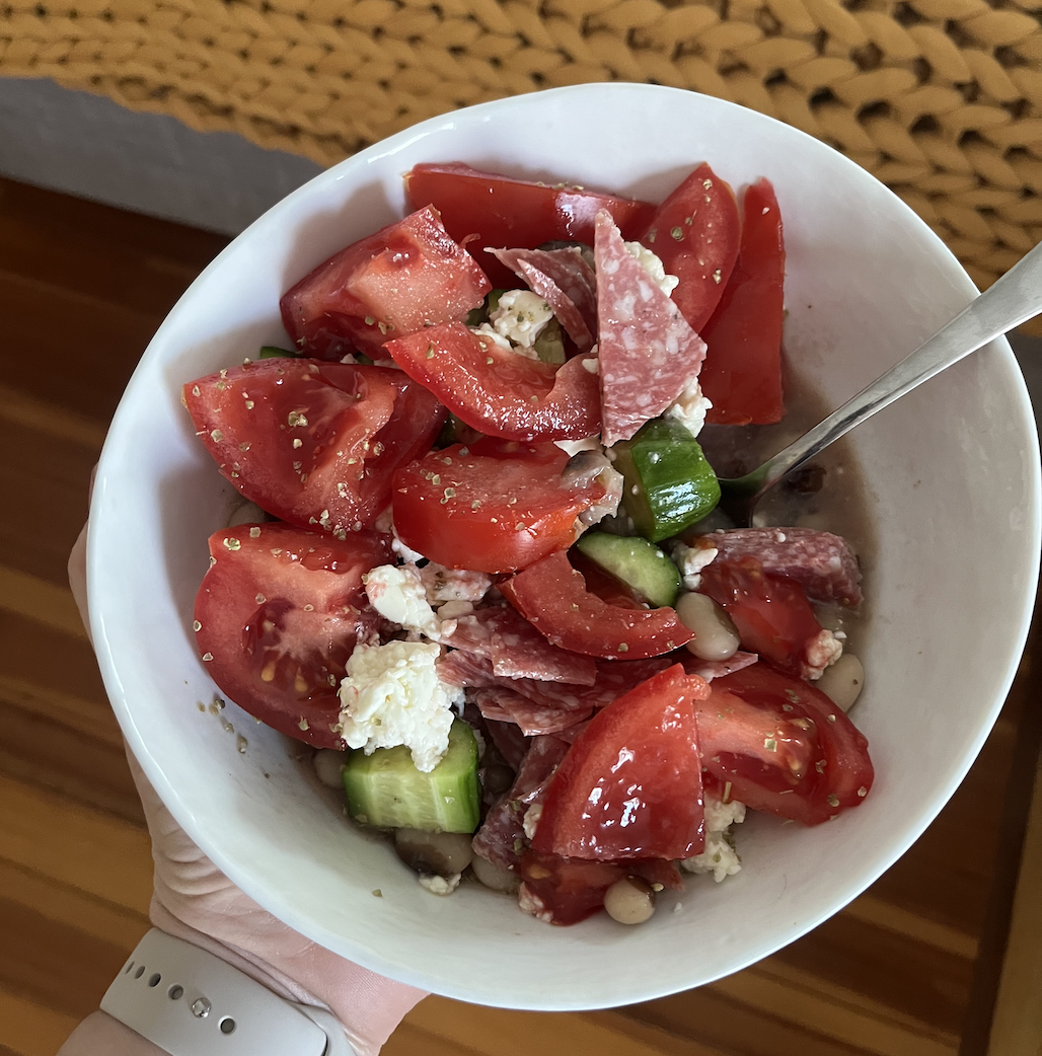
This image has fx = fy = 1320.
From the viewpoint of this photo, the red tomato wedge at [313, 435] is 0.253 metres away.
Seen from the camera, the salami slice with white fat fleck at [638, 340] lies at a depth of 0.248 metres.
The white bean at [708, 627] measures 0.010 metres across.
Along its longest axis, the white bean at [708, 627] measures 0.015 metres.
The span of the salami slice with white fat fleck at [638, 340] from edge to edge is 0.018 metres.
